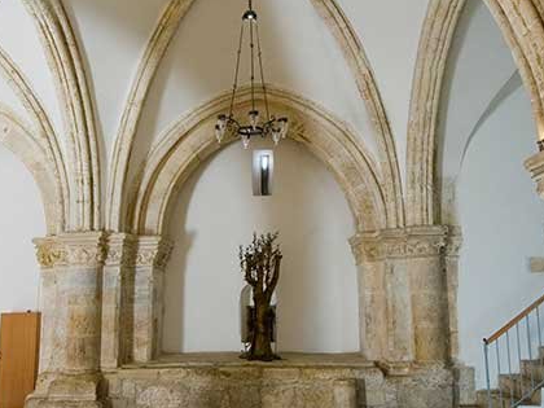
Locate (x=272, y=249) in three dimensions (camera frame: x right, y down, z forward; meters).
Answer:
(-0.01, 0.69, 9.56)

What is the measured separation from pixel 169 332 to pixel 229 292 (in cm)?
114

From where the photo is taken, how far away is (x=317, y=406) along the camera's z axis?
791 cm

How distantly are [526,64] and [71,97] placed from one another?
5.49m

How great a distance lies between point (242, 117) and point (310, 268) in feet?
8.72

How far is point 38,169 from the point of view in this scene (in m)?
9.06

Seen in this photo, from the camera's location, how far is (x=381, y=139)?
8.45 meters

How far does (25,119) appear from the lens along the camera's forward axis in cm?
881

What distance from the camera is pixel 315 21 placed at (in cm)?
786

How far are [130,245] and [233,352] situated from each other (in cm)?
234

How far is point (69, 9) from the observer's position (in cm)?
714

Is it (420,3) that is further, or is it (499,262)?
(499,262)

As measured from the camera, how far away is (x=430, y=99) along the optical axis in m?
7.97

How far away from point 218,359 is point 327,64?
4.38 m

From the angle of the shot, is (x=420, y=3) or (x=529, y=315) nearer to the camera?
(x=420, y=3)

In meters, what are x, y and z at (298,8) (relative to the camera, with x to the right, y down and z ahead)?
(0.32, -2.50, 7.74)

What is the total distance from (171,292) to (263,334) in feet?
6.53

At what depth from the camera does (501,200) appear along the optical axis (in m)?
9.15

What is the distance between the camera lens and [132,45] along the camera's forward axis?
25.2 feet

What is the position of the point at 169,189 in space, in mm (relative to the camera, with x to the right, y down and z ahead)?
(-1545, -223, 9011)
